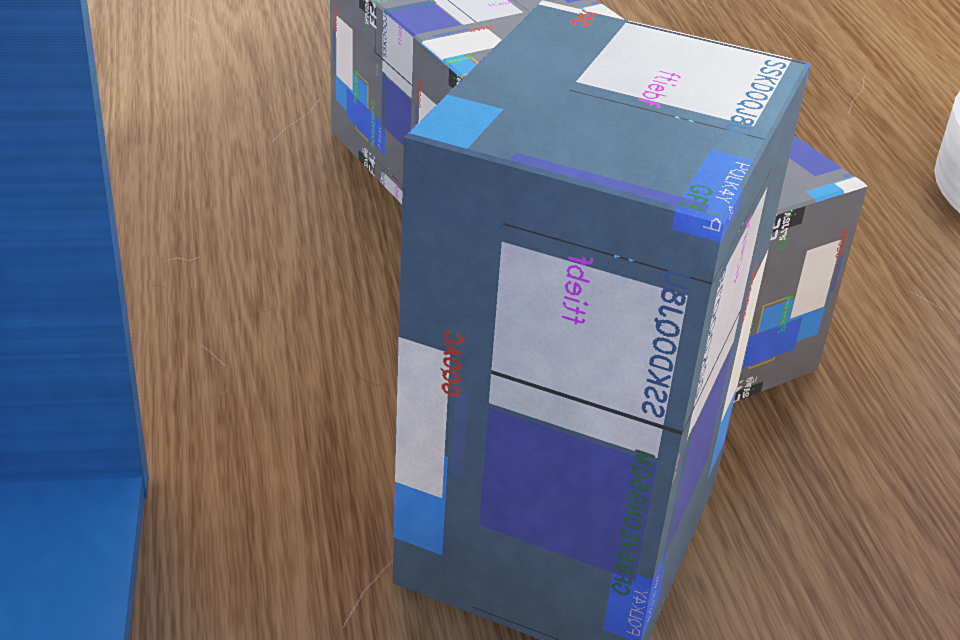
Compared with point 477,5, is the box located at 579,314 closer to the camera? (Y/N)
Y
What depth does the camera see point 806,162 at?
15.1 inches
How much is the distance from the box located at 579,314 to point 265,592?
4.8 inches
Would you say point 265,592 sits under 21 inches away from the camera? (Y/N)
Y
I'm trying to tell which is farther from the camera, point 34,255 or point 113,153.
point 113,153
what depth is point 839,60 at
23.4 inches
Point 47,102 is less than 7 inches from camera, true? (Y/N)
N
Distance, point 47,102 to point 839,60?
15.9 inches
